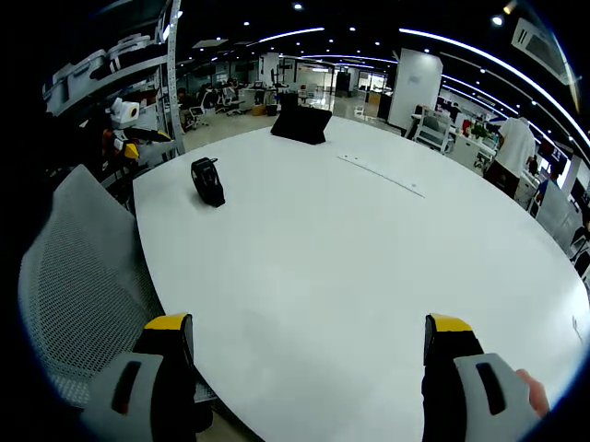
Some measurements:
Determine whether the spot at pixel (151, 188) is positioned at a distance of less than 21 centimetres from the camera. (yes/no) no
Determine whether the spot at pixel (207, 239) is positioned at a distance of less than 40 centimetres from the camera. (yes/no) yes
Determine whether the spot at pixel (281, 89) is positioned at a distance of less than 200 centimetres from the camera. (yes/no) no
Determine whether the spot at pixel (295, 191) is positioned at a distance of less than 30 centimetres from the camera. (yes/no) no
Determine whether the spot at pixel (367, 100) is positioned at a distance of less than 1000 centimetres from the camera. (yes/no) yes
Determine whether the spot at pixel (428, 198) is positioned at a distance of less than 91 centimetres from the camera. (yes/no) yes
